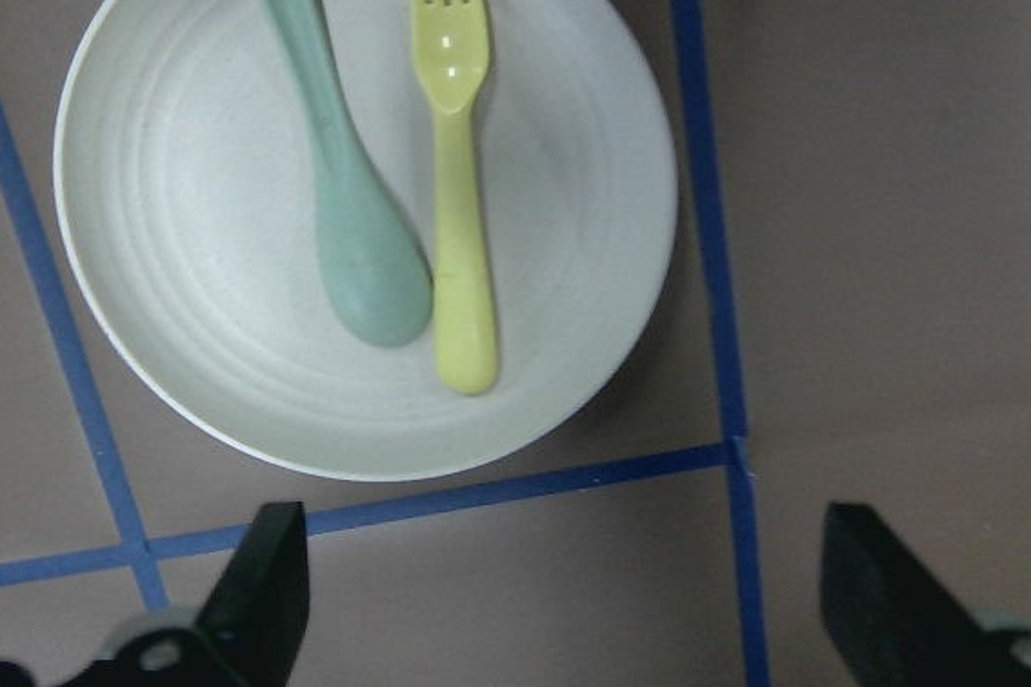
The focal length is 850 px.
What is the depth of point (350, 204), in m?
0.296
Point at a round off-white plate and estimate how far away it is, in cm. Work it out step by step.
Location: (182, 149)
Edge pixels: (55, 178), (675, 178)
Apparent size = 675 − 55 = 620 px
Real size ≈ 20.4 cm
Depth = focal length × real size / apparent size = 850 × 20.4 / 620 = 28.0 cm
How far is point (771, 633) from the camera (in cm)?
35.5
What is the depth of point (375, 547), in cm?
33.9
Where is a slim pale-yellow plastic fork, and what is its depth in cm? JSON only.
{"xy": [448, 4], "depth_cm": 27.0}
